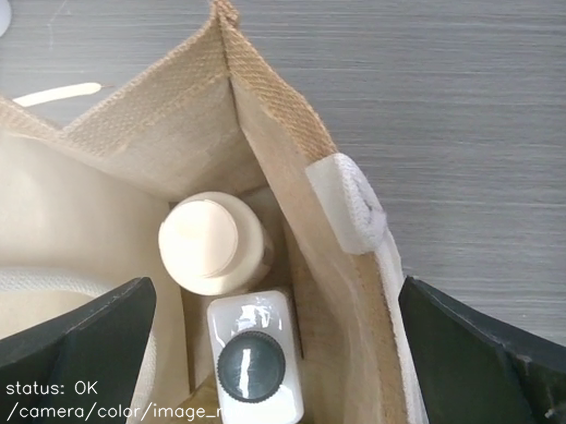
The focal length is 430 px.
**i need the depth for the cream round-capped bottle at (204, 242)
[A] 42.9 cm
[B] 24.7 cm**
[B]

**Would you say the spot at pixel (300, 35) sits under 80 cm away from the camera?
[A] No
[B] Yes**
[B]

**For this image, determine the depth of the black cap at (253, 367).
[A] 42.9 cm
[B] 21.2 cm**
[B]

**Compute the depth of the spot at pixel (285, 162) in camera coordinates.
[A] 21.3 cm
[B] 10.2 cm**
[A]

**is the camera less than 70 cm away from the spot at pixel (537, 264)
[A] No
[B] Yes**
[B]

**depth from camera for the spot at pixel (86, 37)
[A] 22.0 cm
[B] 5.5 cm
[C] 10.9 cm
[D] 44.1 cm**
[D]

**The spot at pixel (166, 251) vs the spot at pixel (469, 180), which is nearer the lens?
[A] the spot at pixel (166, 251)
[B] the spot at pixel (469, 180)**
[A]

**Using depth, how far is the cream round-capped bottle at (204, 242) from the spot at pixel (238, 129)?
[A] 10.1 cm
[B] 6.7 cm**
[B]

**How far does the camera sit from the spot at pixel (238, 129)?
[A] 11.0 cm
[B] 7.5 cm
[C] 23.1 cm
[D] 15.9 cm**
[C]

